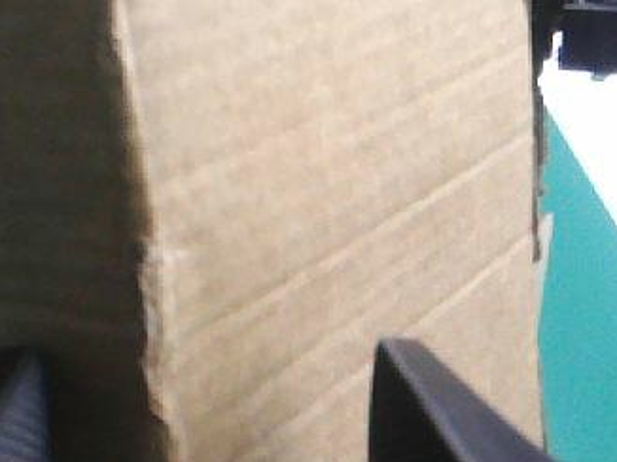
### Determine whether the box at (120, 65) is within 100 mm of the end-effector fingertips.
Yes

